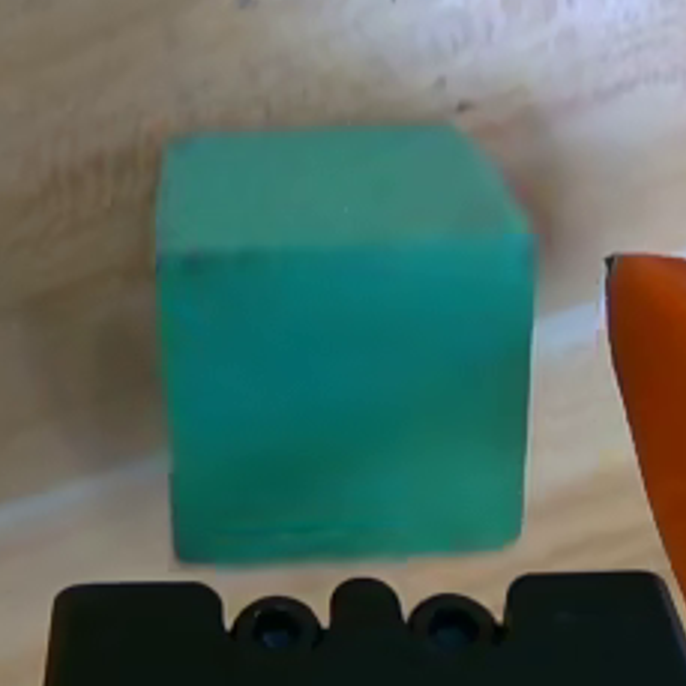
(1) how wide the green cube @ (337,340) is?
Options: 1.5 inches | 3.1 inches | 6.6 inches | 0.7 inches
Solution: 1.5 inches
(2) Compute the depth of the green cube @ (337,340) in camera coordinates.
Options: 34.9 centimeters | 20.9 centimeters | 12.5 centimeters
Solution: 12.5 centimeters
